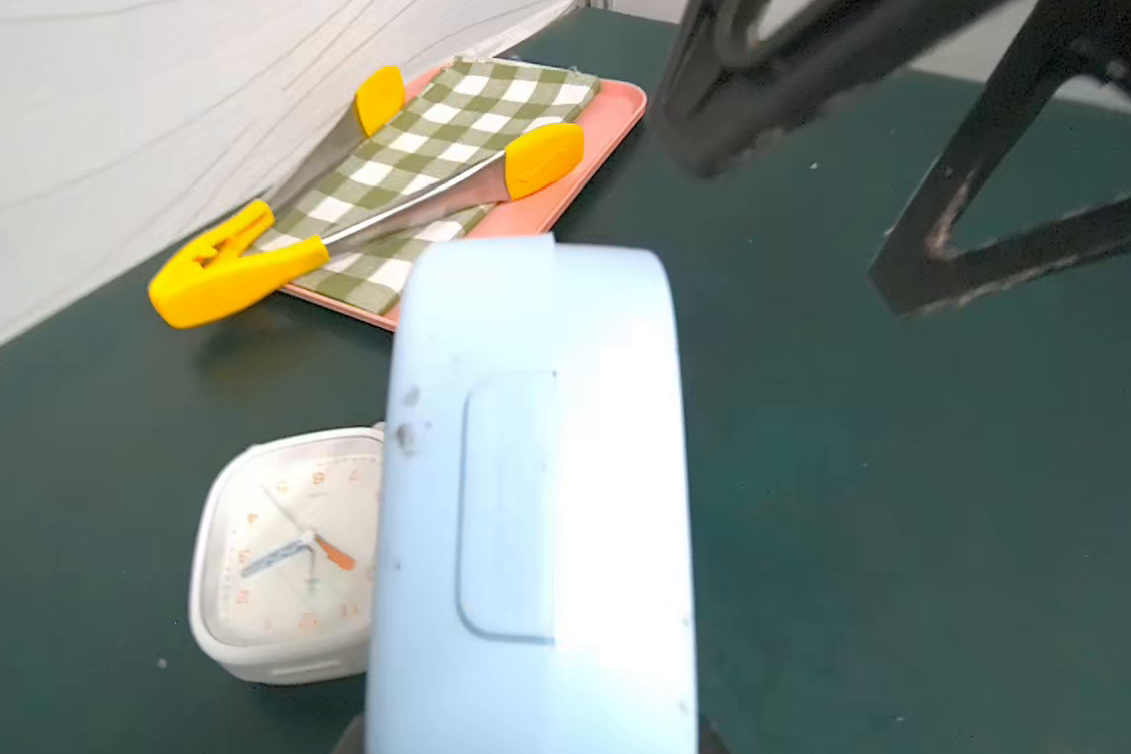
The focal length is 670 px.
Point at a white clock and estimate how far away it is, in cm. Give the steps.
Position in the image: (286, 545)
Edge pixels: (276, 682), (291, 437)
Size in pixels = √((291 − 276)² + (682 − 437)²) = 245 px
Actual size ≈ 9.2 cm
Depth = focal length × actual size / size in pixels = 670 × 9.2 / 245 = 25.2 cm
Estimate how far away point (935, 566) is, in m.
0.27
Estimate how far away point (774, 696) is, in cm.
24.2
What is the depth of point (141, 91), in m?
0.47
